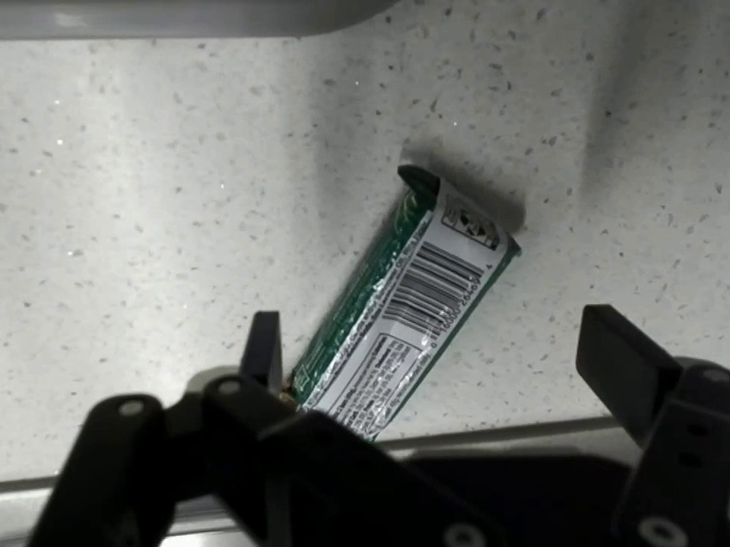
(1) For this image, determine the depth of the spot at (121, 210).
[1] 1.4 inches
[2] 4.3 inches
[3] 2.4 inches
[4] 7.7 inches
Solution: 4
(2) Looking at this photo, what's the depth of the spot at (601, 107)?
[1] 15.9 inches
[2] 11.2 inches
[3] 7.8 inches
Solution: 3
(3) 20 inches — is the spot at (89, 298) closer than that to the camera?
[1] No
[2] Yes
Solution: 2
